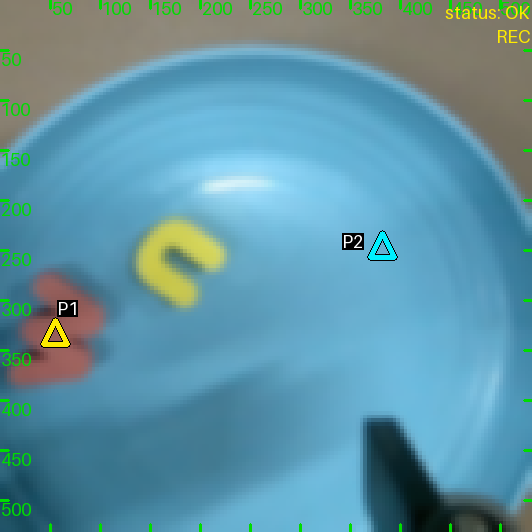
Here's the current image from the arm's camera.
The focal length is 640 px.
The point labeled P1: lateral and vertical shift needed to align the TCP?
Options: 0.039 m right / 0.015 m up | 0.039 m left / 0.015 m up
0.039 m left / 0.015 m up
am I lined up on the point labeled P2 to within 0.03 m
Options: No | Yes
No
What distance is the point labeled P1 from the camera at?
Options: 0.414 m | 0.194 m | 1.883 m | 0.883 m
0.194 m
